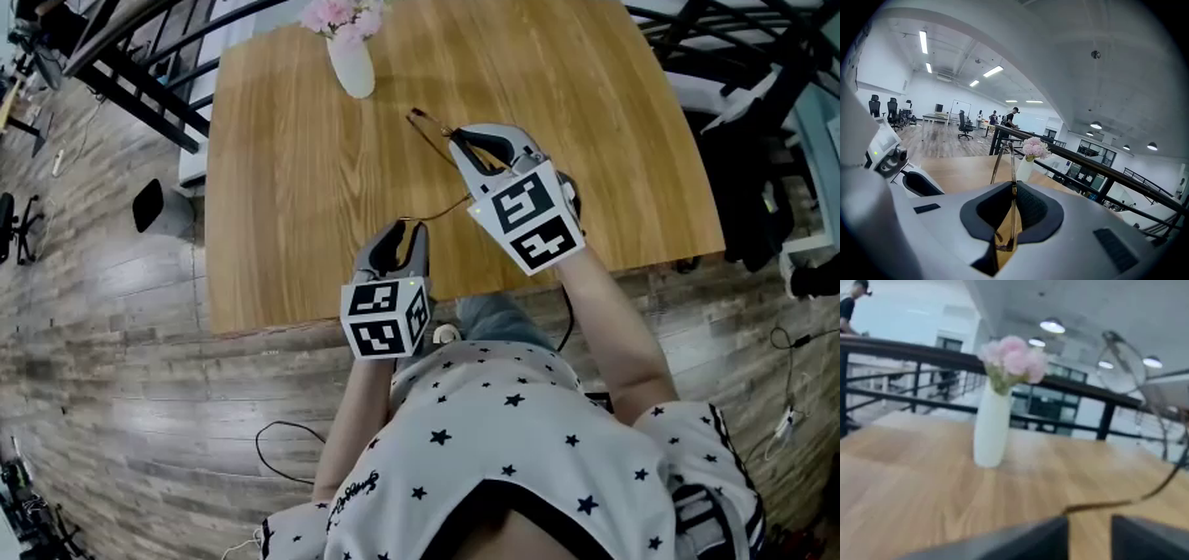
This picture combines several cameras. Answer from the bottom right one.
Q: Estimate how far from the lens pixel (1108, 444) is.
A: About 790 millimetres from the camera.
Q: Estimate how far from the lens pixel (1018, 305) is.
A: About 4837 millimetres from the camera.
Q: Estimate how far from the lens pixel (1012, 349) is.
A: About 348 millimetres from the camera.
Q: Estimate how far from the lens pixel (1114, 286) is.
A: About 2975 millimetres from the camera.
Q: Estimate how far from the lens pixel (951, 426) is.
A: About 693 millimetres from the camera.
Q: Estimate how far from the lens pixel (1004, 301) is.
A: About 4582 millimetres from the camera.
